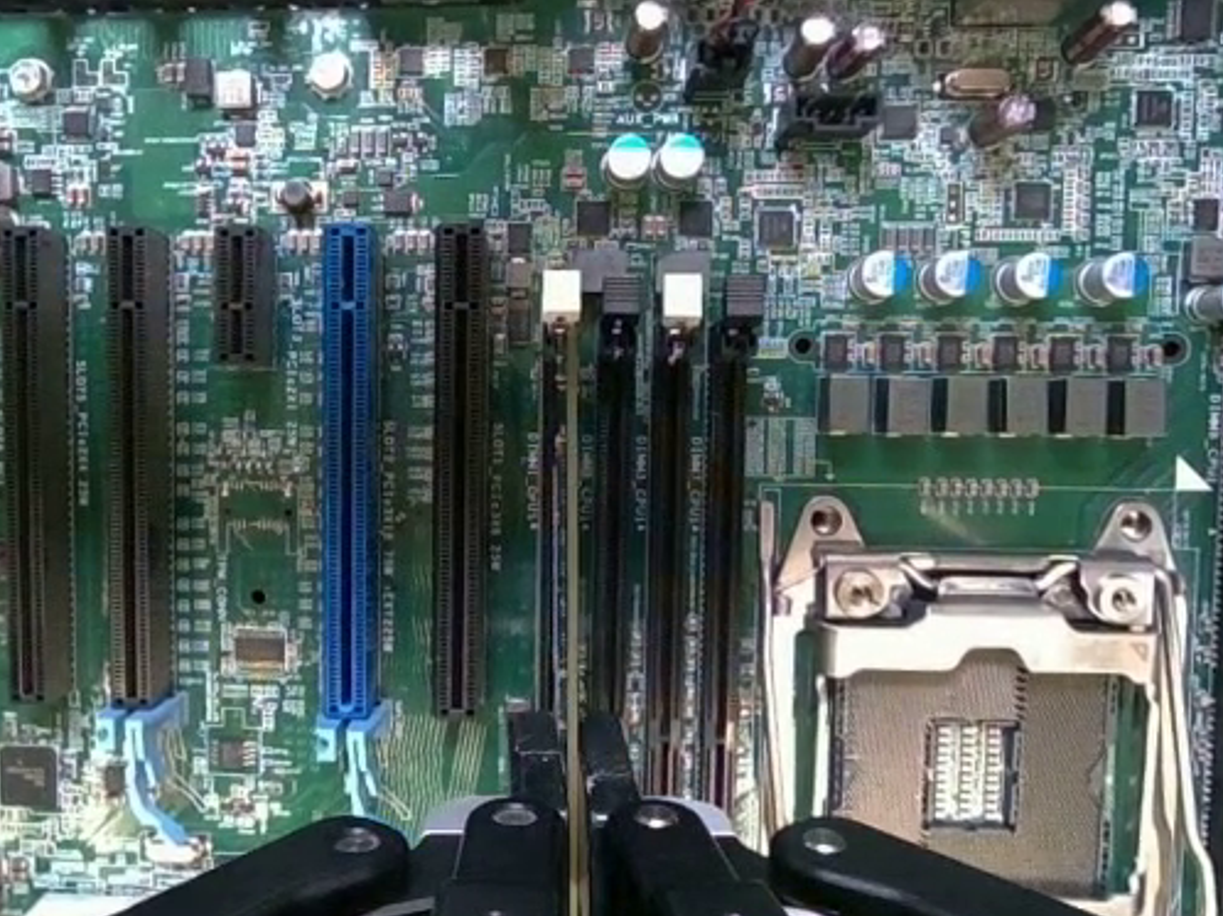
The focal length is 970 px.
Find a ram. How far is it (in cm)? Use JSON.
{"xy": [568, 529], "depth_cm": 17.8}
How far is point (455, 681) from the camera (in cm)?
17.7
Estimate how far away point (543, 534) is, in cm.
18.2
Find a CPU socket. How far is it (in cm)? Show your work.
Pixel: (968, 725)
Edges: (765, 717), (1187, 727)
Span in the image = √((1187 - 765)² + (727 - 717)²) = 422 px
Real span ≈ 7.5 cm
Depth = focal length · real span / span in the image = 970 · 7.5 / 422 = 17.2 cm
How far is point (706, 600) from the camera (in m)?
0.18
